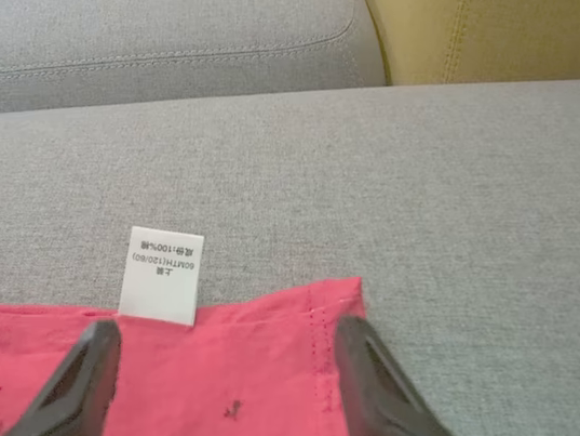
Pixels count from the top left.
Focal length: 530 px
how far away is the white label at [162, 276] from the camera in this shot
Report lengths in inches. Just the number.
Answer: 7.5
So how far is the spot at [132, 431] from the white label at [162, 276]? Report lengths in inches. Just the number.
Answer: 2.3
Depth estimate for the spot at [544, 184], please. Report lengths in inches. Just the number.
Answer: 10.0
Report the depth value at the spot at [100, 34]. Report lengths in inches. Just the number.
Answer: 19.5
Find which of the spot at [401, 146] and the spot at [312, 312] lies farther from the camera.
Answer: spot at [401, 146]
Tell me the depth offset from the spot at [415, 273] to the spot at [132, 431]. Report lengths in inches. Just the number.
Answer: -2.2
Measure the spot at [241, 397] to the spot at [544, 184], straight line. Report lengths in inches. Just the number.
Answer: 6.8
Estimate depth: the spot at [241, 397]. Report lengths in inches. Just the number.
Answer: 6.3
